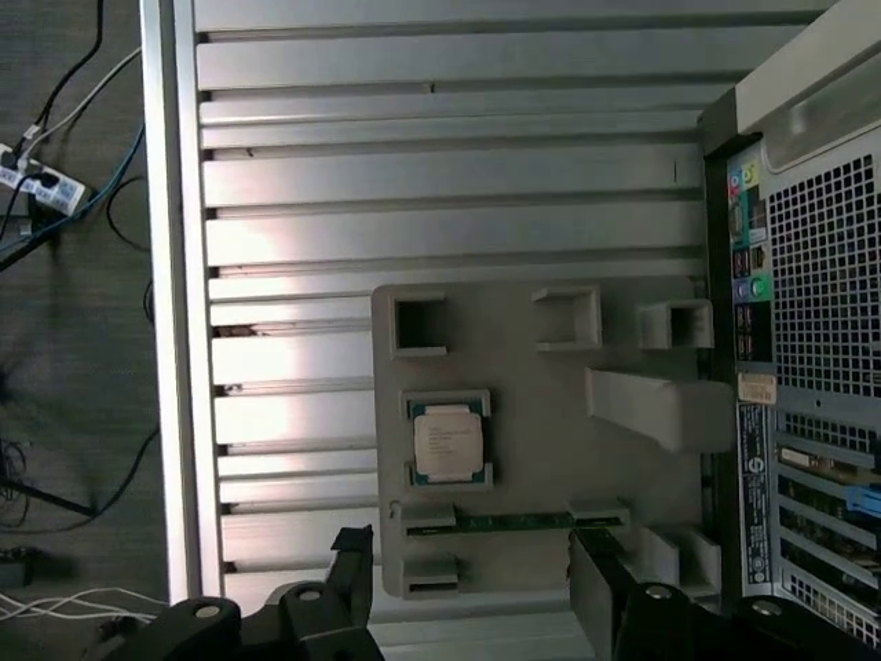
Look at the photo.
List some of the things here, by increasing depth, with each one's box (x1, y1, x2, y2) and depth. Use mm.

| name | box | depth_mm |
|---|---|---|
| green RAM stick | [407, 512, 622, 537] | 351 |
| gray plastic tray | [372, 278, 701, 598] | 360 |
| white power strip | [0, 145, 88, 216] | 1134 |
| black cable | [0, 439, 30, 529] | 1158 |
| black cable | [142, 280, 154, 326] | 1159 |
| white cable | [0, 587, 167, 621] | 1163 |

